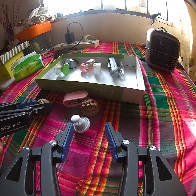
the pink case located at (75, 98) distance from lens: 152 mm.
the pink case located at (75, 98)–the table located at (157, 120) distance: 149 mm.
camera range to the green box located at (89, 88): 167 mm.
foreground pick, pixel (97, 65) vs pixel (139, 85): Pixel (139, 85).
